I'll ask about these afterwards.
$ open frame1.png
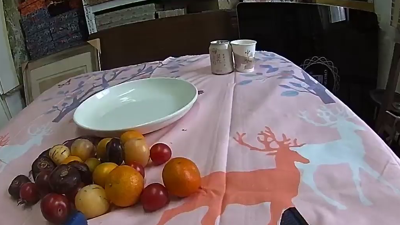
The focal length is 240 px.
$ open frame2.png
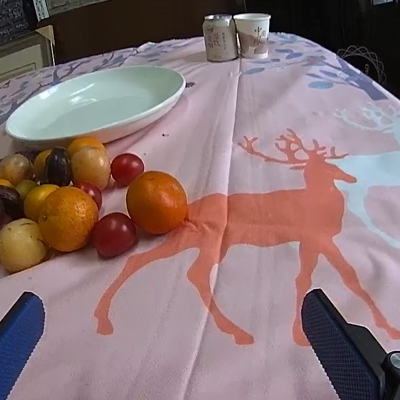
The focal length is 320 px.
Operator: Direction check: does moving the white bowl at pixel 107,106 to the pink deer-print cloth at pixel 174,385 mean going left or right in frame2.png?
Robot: right
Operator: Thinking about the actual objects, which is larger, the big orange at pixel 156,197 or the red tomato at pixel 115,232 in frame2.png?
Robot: big orange
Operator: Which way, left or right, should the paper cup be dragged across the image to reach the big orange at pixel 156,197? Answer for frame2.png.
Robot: left
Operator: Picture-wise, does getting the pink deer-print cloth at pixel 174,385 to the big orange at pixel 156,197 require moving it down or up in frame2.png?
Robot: up
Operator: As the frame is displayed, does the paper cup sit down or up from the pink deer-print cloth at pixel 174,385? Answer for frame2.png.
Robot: up
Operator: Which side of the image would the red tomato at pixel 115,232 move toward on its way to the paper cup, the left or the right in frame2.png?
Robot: right
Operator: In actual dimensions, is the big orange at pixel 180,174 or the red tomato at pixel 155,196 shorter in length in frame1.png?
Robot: red tomato
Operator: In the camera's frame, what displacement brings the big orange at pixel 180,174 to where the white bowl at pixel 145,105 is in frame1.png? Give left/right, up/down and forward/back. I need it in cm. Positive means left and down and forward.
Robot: [8.1, -11.5, 25.4]
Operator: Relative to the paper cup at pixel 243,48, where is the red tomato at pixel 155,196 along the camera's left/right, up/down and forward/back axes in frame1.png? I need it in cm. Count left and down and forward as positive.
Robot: [18.8, 31.0, -34.1]
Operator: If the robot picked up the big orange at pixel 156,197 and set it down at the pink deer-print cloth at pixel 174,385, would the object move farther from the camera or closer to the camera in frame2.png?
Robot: closer
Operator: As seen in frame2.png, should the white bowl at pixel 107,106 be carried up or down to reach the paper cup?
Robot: up
